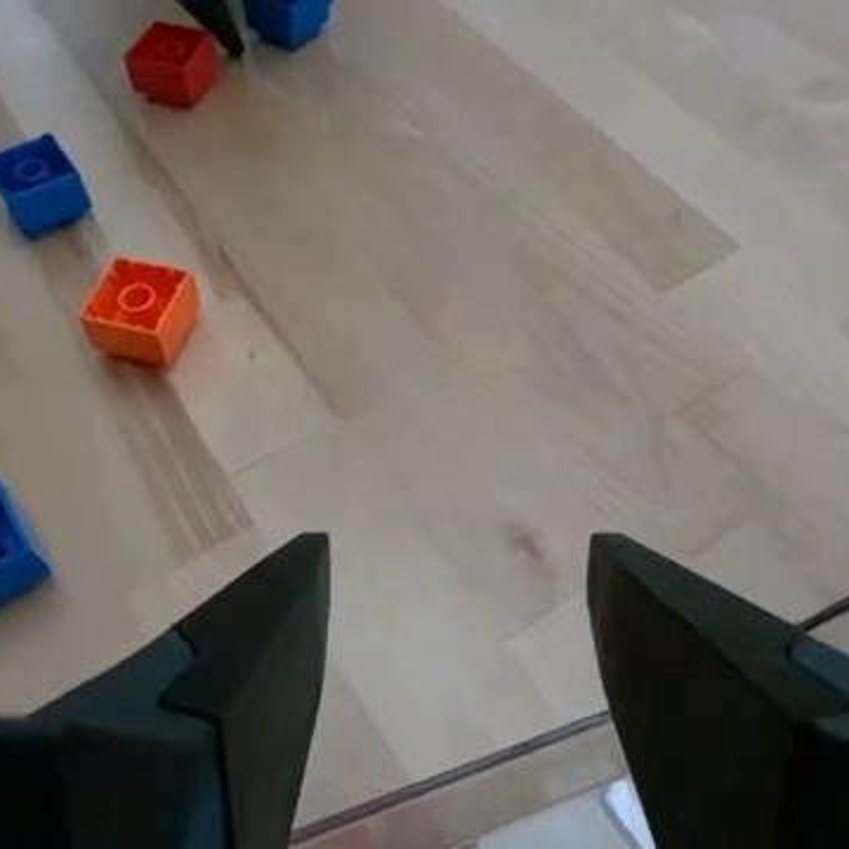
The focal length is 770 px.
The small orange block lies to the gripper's left.
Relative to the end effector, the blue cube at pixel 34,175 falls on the left.
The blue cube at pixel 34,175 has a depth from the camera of 326 mm.
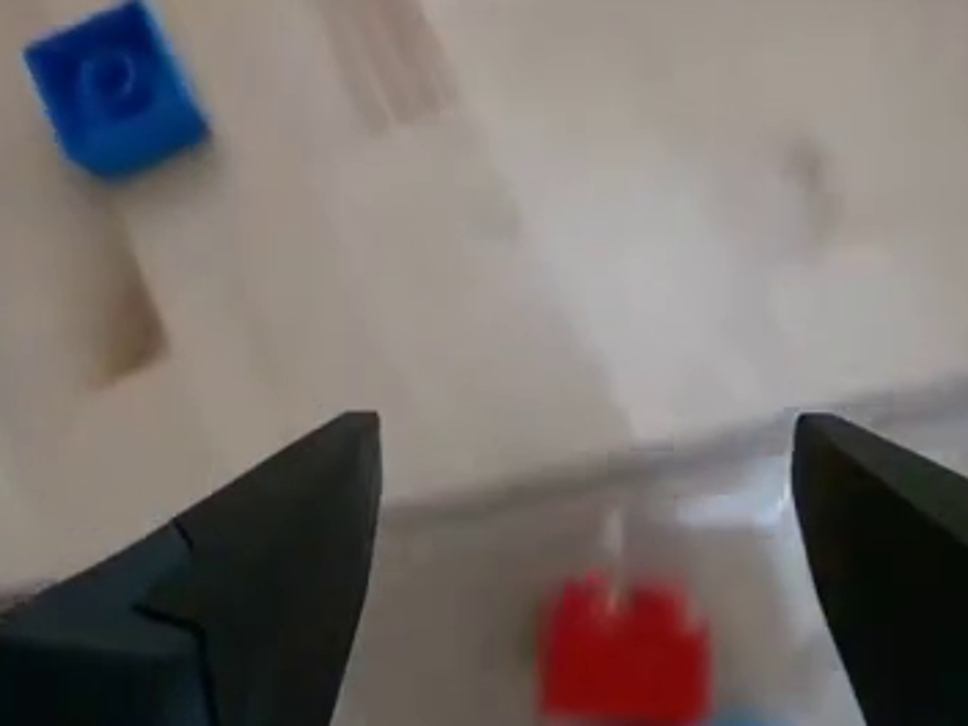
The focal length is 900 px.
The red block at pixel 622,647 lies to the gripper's right.
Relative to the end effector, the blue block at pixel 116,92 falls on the left.
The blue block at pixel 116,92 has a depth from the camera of 217 mm.
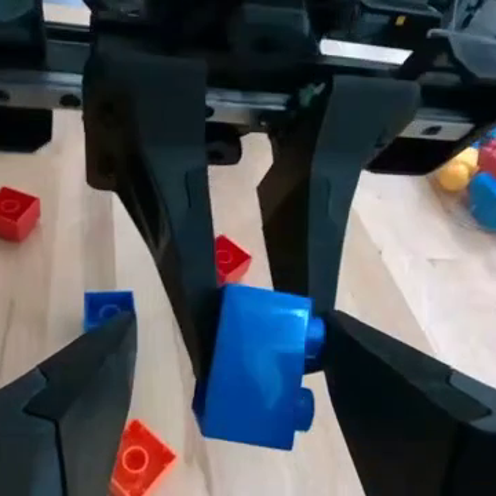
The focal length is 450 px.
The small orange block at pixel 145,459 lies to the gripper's left.
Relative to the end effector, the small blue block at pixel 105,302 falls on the left.
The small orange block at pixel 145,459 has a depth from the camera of 228 mm.
